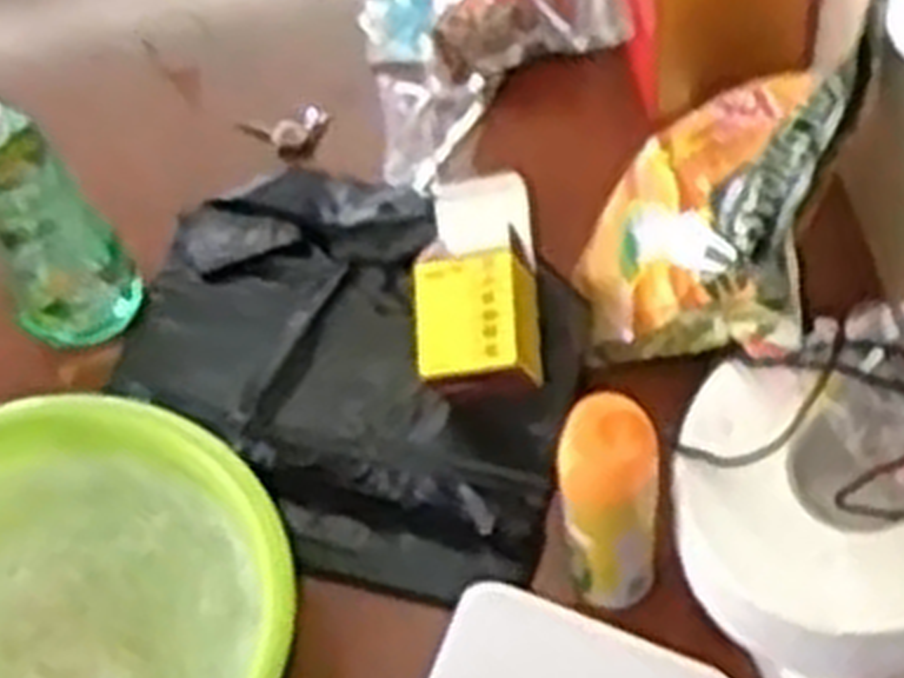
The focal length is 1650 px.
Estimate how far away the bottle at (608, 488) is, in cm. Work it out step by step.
Edges: (608, 391), (608, 612)
Physical size ≈ 15.1 cm
Size in the image = 612 - 391 = 221 px
Distance = focal length · physical size / size in the image = 1650 · 15.1 / 221 = 112.7 cm
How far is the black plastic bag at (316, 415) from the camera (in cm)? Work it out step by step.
Edges: (123, 339), (557, 443)
Physical size ≈ 35.0 cm
Size in the image = √((557 - 123)² + (443 - 339)²) = 446 px
Distance = focal length · physical size / size in the image = 1650 · 35.0 / 446 = 129.5 cm
